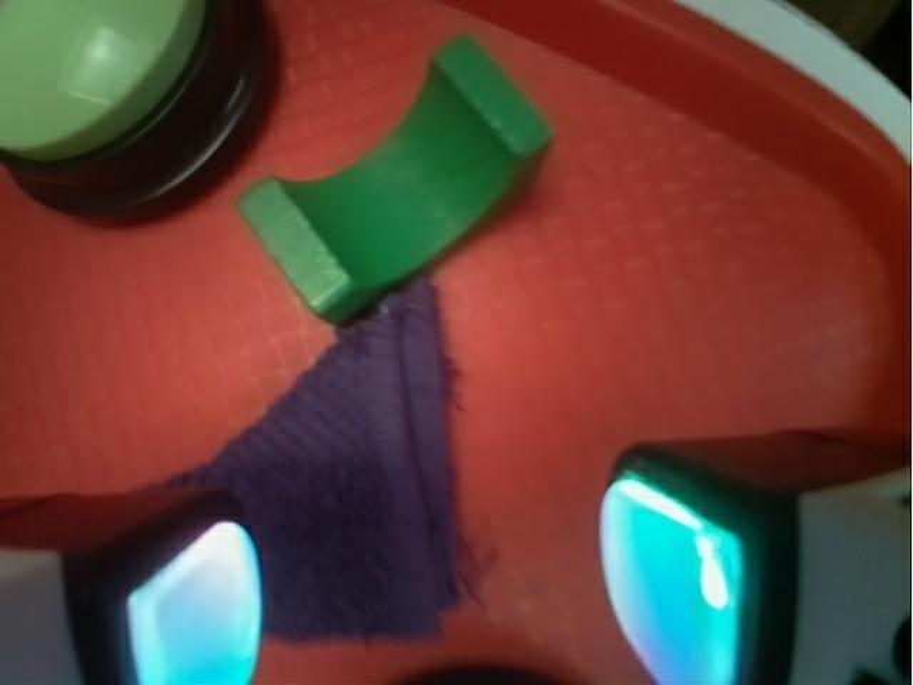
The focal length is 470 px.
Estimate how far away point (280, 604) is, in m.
0.104
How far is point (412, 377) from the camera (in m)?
0.108
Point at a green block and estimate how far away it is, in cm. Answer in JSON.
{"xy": [405, 179], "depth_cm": 10.9}
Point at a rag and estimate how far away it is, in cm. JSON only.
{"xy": [364, 491], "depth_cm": 10.4}
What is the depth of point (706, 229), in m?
0.117
